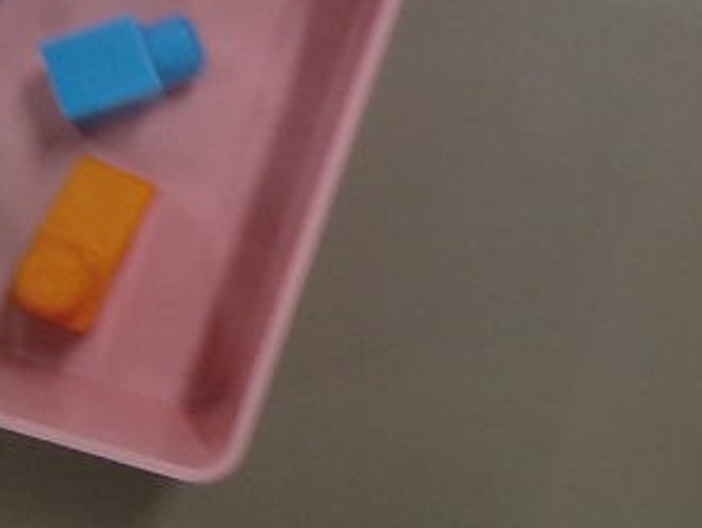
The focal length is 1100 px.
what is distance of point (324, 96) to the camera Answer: ~466 mm.
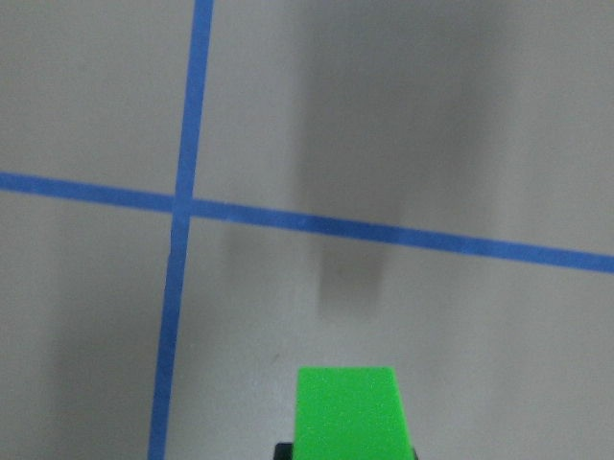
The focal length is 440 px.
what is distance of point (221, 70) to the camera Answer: ~250 mm.
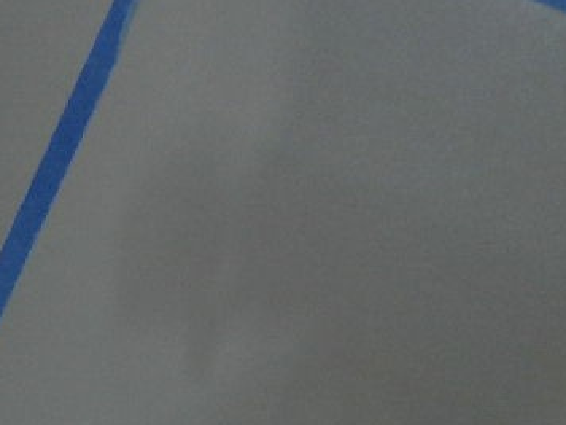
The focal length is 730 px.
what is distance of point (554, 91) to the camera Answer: ~239 mm.
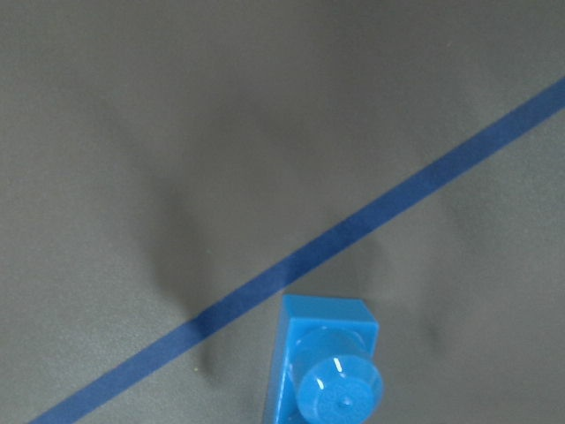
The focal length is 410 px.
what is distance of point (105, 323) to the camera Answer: ~146 mm.
